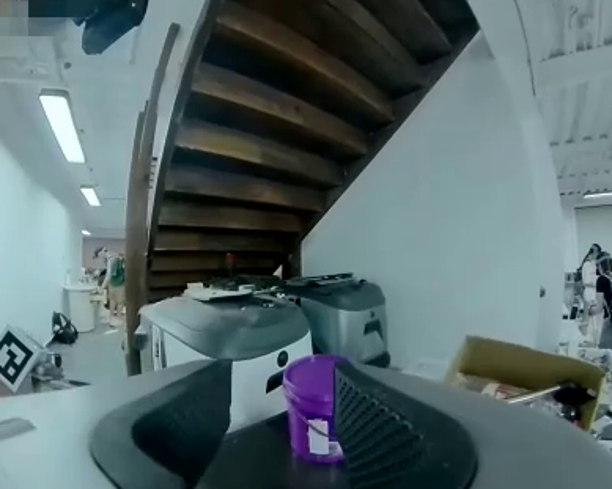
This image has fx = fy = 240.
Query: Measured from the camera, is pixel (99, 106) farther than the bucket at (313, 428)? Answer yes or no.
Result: yes
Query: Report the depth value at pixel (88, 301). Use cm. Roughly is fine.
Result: I'd say 298 centimetres.
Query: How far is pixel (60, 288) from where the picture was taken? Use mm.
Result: Estimated at 2652 millimetres.
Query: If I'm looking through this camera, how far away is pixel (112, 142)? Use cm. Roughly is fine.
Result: Depth: 202 centimetres.
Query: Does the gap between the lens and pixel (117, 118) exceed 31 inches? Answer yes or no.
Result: yes
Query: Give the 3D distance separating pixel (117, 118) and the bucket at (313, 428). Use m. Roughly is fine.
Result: Roughly 2.68 metres in a straight line.
